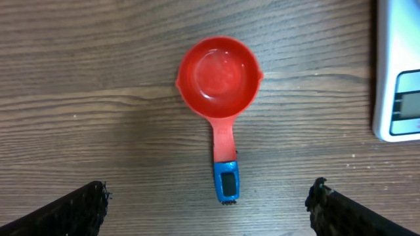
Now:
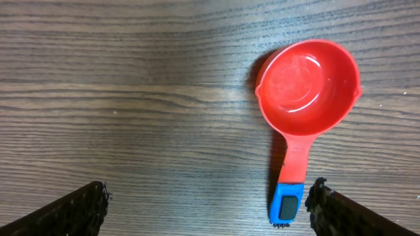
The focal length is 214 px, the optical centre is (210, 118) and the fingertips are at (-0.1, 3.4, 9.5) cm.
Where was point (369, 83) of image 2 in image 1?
[284, 68]
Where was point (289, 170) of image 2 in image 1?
[219, 149]
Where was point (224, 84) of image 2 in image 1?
[161, 83]
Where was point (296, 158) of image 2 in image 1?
[222, 139]
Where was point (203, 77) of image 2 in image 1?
[143, 79]
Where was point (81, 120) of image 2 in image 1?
[47, 125]
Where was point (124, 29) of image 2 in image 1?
[73, 46]
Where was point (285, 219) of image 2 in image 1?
[229, 196]
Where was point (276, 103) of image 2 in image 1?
[202, 93]
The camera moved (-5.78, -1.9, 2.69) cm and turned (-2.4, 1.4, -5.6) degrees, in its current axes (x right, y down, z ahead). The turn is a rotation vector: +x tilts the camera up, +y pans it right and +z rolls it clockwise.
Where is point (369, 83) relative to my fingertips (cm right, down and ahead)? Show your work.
Match in image 1: (284, 68)
Lens distortion: small
Corrected for the turn = (284, 68) rotated by (2.4, -1.4, 5.6) degrees = (284, 66)
Disparity in x = 284 - 369 = -85 px
Pixels from centre = 284 - 210 = 74 px
Depth = (focal length * move right - pixels from centre * move ahead) / disparity = (214 * (-5.78) - 74 * 2.69) / (-85) = (-1236.92 - 199.06) / (-85) = -1435.98 / (-85) = 16.9 cm
Right of the camera = (x - centre x) * depth / focal length = (369 - 210) * 16.9 / 214 = 12.6 cm
Down from the camera = (y - centre y) * depth / focal length = (83 - 118) * 16.9 / 214 = -2.8 cm
From the fingertips = (right, down, depth) - fingertips = (12.6, -2.8, 16.9) - (-0.1, 3.4, 9.5) = (12.7, -6.2, 7.4) cm
Would closing now pinch that exact spot? no
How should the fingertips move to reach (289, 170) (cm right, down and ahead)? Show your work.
Match in image 1: (219, 149)
Lens distortion: small
Corrected for the turn = (219, 149) rotated by (2.4, -1.4, 5.6) degrees = (211, 140)
Disparity in x = 211 - 289 = -78 px
Pixels from centre = 211 - 210 = 1 px
Depth = (focal length * move right - pixels from centre * move ahead) / disparity = (214 * (-5.78) - 1 * 2.69) / (-78) = (-1236.92 - 2.69) / (-78) = -1239.61 / (-78) = 15.9 cm
Right of the camera = (x - centre x) * depth / focal length = (289 - 210) * 15.9 / 214 = 5.9 cm
Down from the camera = (y - centre y) * depth / focal length = (170 - 118) * 15.9 / 214 = 3.9 cm
From the fingertips = (right, down, depth) - fingertips = (5.9, 3.9, 15.9) - (-0.1, 3.4, 9.5) = (6.0, 0.5, 6.4) cm
Would closing now pinch that exact spot? no
